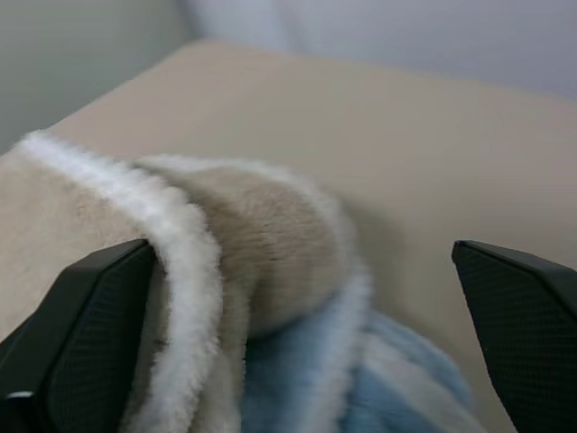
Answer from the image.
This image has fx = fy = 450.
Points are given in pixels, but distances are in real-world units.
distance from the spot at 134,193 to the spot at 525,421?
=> Approximately 3.5 inches.
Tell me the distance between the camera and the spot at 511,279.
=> Approximately 3.4 inches.
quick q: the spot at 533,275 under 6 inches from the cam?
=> Yes.
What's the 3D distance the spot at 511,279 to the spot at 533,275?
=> Approximately 0.3 inches.
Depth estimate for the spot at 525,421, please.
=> Approximately 3.2 inches.
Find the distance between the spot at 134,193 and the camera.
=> Approximately 4.0 inches.
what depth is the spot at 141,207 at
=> Approximately 3.9 inches.
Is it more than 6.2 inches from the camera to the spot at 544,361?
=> No.
